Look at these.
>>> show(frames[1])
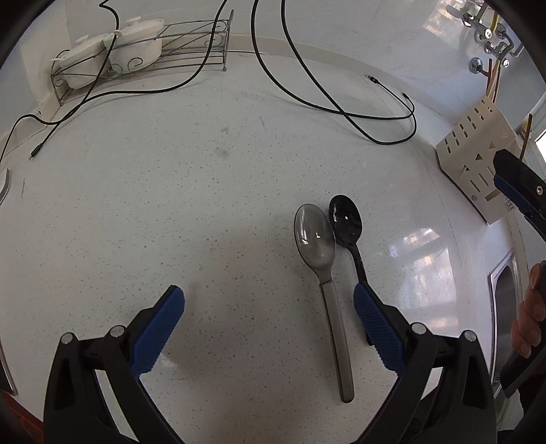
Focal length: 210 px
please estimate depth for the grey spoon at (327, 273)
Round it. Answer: approx. 15 centimeters
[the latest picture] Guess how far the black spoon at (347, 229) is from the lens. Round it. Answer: approx. 16 centimeters
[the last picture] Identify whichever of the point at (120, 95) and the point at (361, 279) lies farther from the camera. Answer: the point at (120, 95)
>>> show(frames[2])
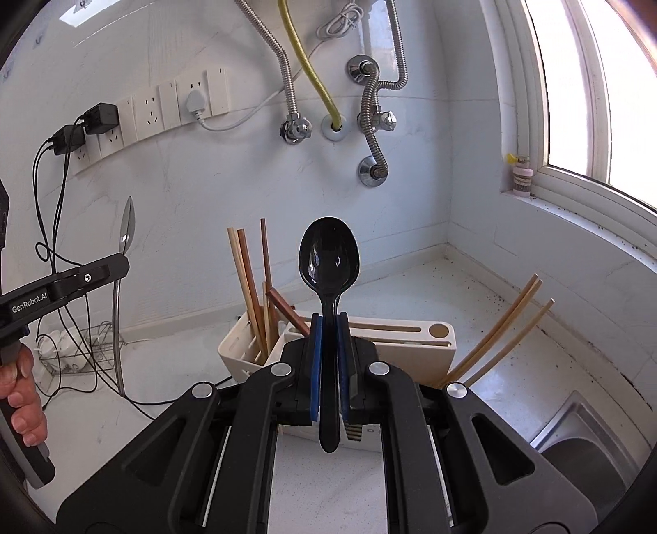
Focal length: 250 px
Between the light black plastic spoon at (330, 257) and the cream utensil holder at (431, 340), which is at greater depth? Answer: the cream utensil holder
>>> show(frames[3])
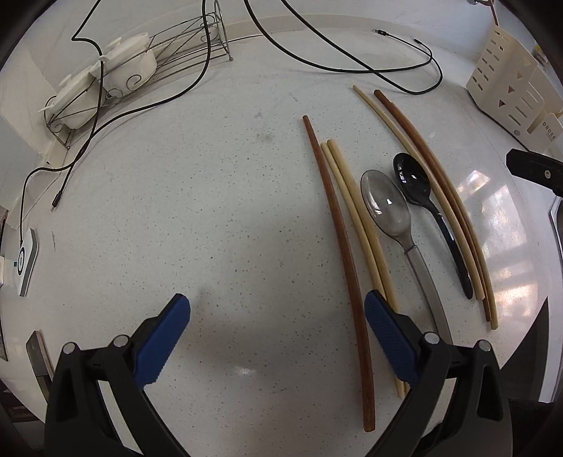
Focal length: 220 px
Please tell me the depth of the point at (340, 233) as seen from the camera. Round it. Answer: approx. 14 centimeters
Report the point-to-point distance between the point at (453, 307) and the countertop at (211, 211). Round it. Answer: approx. 20 centimeters
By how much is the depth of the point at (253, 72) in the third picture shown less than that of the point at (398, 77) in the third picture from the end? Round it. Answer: 14 centimeters
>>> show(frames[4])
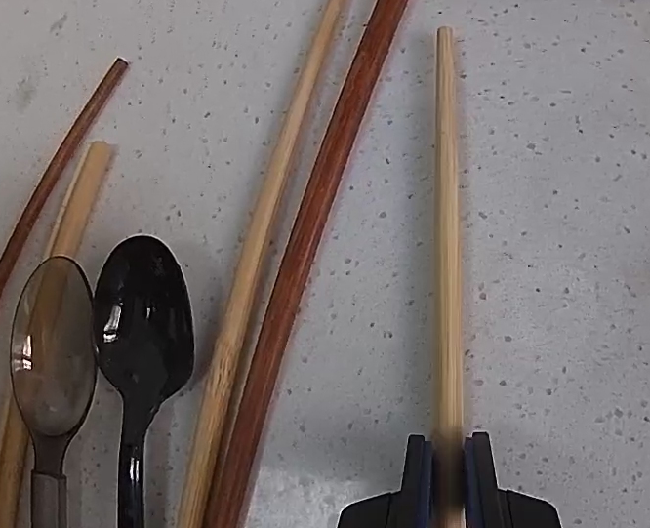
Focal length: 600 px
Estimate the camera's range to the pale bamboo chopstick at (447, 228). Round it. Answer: approx. 14 centimeters
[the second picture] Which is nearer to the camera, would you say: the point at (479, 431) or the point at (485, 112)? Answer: the point at (479, 431)
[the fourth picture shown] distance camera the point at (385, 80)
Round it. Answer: approx. 16 centimeters
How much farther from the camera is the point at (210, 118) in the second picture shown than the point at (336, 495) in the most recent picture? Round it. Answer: 21 centimeters
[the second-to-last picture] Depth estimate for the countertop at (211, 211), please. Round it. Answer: approx. 15 centimeters
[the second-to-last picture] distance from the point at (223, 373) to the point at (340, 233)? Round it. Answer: approx. 12 centimeters
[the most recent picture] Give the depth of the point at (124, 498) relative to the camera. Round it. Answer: approx. 14 centimeters
